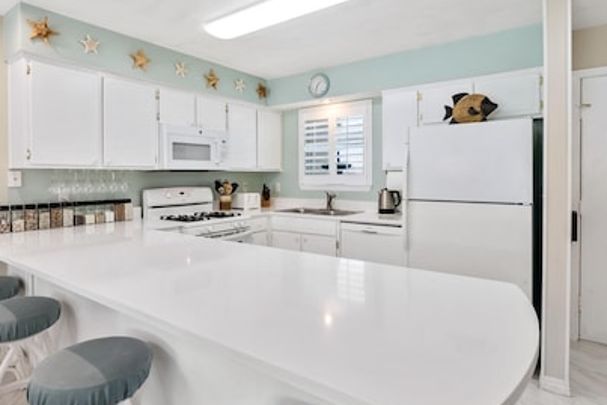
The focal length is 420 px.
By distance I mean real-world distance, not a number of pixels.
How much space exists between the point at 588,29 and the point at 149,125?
135 inches

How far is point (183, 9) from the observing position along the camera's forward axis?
113 inches

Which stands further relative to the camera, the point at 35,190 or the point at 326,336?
the point at 35,190

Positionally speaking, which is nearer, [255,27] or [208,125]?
[255,27]

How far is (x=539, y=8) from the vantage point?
116 inches

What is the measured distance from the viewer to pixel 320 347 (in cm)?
87

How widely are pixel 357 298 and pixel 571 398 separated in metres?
2.09

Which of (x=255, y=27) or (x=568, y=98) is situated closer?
(x=568, y=98)

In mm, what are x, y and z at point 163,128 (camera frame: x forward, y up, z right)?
(3544, 596, -1169)

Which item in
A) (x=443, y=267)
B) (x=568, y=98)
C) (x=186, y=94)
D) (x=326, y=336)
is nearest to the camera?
(x=326, y=336)

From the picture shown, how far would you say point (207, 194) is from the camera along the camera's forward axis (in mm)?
4236

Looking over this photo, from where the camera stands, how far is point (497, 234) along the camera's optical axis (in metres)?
2.80

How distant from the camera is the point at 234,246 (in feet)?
7.11

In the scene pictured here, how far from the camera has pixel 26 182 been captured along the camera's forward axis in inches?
118

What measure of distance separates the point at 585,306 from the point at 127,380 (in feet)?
11.5

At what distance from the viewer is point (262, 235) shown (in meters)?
4.21

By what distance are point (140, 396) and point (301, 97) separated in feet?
11.3

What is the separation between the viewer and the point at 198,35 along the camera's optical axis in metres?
3.34

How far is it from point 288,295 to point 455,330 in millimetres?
487

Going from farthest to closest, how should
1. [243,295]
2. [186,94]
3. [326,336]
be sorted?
[186,94], [243,295], [326,336]

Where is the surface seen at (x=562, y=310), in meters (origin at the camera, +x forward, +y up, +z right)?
(2.51, -0.66, 1.55)

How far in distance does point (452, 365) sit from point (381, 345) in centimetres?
15

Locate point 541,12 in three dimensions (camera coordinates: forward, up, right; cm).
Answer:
(302, 126, 160)
